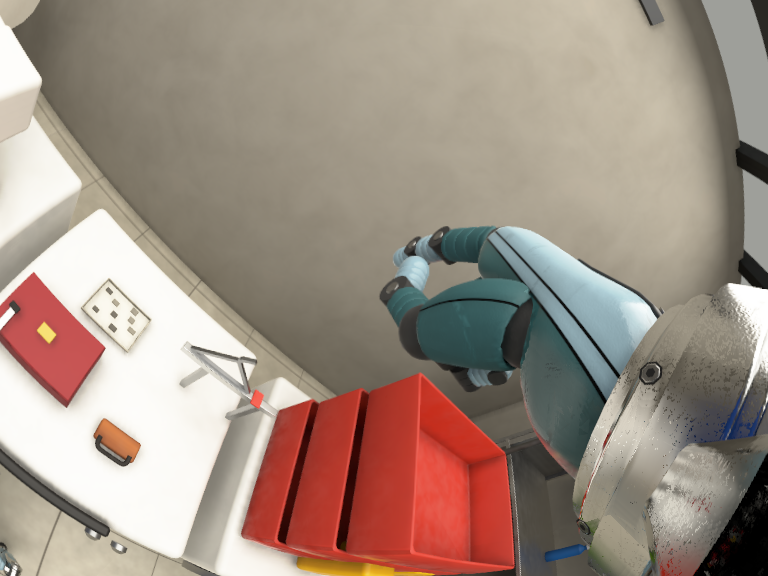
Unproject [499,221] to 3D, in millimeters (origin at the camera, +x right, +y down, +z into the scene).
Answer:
(510, -294, 1400)

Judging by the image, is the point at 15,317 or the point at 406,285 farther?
the point at 15,317

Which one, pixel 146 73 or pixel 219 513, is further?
pixel 146 73

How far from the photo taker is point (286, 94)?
44.93 inches

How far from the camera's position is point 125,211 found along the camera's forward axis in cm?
146.2

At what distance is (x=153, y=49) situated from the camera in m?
0.983

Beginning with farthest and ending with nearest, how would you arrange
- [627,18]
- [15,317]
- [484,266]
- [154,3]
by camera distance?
[154,3] > [627,18] > [15,317] > [484,266]

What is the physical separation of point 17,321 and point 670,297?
267.3 centimetres

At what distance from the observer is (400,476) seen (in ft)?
1.722

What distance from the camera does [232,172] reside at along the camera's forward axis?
1.363 meters

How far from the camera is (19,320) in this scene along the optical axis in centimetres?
33.3

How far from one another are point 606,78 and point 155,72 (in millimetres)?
1939

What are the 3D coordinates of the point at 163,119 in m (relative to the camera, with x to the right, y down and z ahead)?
(-1.039, -0.794, 1.200)

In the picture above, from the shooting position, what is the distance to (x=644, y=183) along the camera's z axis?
1.170 m

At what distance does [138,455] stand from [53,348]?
270mm

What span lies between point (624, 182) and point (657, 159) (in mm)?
218

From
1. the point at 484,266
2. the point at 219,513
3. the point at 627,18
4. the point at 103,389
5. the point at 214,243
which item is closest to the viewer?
the point at 484,266

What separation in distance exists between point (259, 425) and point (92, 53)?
77.32 inches

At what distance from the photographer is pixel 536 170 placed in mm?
1235

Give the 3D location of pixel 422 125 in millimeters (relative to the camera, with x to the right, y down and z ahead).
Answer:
(149, -628, 1186)

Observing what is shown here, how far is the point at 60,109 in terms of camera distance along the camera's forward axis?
43.45 inches

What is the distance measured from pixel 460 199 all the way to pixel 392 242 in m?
0.368

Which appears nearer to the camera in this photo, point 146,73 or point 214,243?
point 146,73
